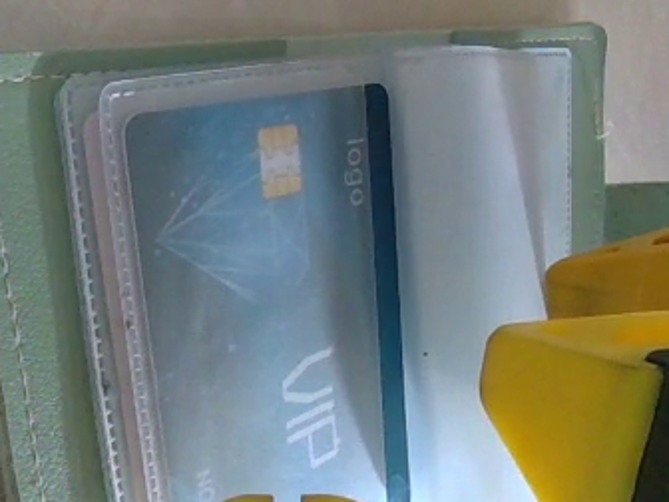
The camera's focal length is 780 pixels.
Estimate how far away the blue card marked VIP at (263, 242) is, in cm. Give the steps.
Physical size ≈ 6.4 cm
Edges: (255, 101), (278, 493)
Size in the image = sqrt((278 - 255)^2 + (493 - 101)^2) = 393 px
Distance = focal length * physical size / size in the image = 780 * 6.4 / 393 = 12.7 cm
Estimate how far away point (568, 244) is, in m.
0.189
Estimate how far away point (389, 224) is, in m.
0.141
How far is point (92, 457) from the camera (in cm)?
10.8
